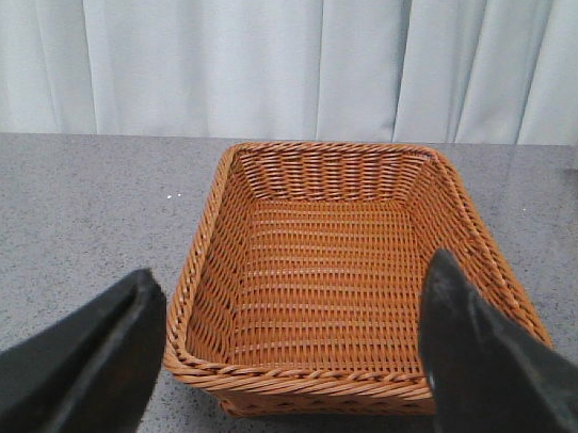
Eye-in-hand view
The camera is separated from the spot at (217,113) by 747 millimetres.
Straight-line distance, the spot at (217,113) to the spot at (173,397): 461 millimetres.
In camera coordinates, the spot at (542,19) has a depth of 672 millimetres.
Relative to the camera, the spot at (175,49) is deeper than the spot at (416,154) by 118 millimetres.
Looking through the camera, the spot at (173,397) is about 376 millimetres away.
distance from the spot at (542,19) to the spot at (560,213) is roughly 261 millimetres
